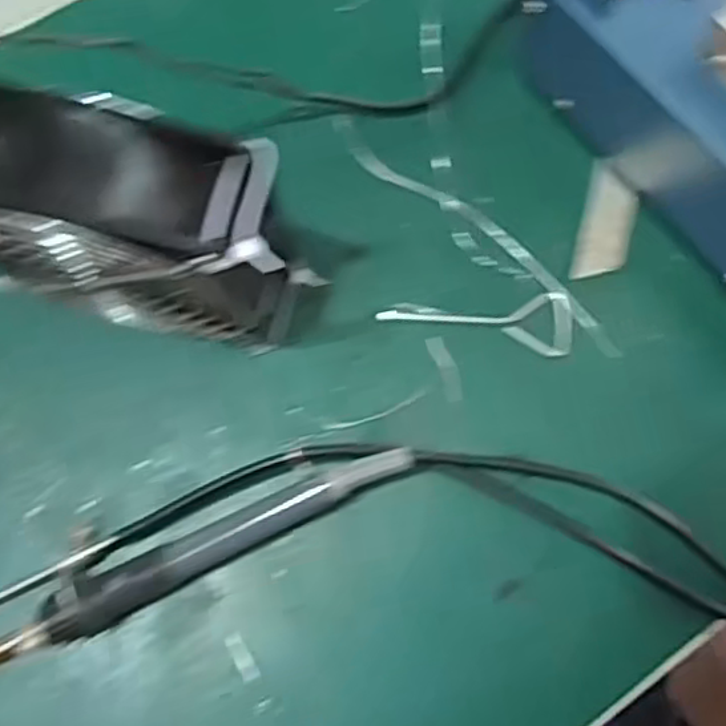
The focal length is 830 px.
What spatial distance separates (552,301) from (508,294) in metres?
0.020

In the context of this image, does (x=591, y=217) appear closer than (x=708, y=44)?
No

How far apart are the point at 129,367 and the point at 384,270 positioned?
0.384 feet

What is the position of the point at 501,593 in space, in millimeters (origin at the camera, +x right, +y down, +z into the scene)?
(57, 93, 342)

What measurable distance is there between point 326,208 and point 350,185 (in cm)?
1.6

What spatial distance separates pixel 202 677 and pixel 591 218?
25.3 centimetres

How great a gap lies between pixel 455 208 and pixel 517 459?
117 millimetres

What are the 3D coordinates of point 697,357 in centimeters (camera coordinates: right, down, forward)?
(14.5, -0.3, 35.4)

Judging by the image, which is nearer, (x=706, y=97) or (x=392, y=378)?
(x=706, y=97)

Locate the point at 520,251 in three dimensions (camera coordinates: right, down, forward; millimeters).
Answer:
(71, -50, 368)

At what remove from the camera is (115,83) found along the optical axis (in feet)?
1.160

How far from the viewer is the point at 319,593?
347 millimetres

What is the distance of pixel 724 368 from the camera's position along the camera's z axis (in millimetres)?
355

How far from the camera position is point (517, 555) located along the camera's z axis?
34.4 centimetres

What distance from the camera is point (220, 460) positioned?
35.7 centimetres

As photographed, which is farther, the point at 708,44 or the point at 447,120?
the point at 447,120

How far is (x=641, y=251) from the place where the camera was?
0.365 m

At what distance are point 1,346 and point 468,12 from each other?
25.6cm

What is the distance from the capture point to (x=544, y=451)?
0.350 meters

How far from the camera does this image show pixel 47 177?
0.262 m

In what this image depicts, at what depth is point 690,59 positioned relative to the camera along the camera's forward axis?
1.029 feet
